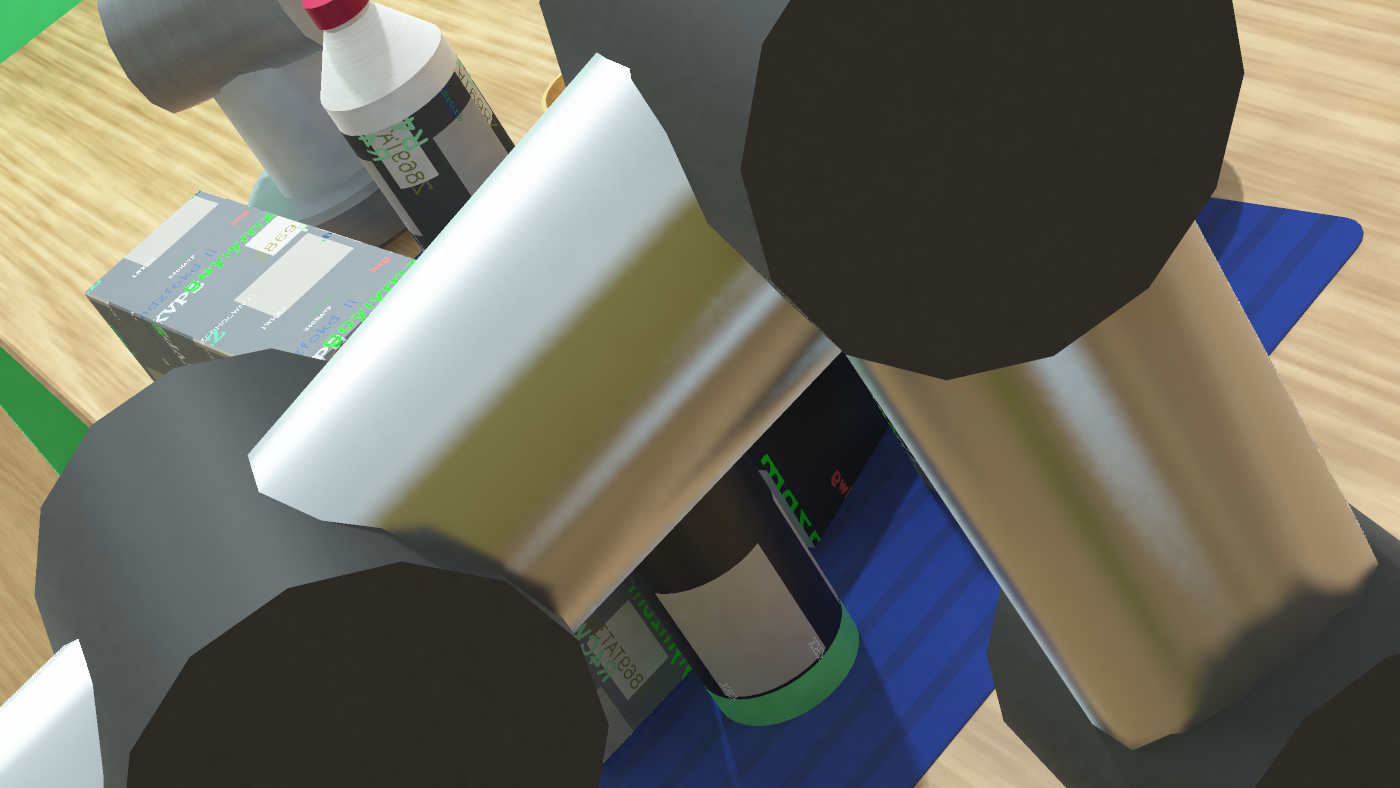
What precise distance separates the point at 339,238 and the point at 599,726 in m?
0.405

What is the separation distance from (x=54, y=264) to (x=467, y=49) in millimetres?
287

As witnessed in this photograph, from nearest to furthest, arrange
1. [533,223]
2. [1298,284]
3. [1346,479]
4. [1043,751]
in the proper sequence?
[533,223] → [1043,751] → [1346,479] → [1298,284]

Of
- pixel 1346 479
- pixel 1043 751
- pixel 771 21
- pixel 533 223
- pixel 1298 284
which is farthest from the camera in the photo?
pixel 1298 284

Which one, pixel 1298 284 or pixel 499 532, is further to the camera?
pixel 1298 284

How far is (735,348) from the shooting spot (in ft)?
1.657

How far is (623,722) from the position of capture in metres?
0.961

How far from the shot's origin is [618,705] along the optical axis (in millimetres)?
958

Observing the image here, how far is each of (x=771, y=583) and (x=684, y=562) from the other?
35 millimetres

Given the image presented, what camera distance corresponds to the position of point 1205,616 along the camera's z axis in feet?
1.847

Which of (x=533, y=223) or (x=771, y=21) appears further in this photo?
(x=533, y=223)

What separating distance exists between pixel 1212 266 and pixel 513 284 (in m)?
0.150

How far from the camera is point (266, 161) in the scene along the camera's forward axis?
1360mm

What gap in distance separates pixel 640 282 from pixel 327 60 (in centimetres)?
77.6

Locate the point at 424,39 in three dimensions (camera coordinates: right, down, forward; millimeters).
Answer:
(-133, -171, 1242)

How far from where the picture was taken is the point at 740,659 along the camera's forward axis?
2.992 ft

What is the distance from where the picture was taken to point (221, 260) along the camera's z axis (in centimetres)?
94.6

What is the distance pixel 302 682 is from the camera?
51.1cm

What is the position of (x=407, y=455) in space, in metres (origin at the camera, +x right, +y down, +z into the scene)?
(-0.059, 0.012, 0.518)

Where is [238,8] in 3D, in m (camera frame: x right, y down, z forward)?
(-0.231, -0.193, 1.285)

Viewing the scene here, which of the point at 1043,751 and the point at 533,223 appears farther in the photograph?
the point at 1043,751

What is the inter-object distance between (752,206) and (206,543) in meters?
0.146

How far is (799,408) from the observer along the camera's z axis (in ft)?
3.240
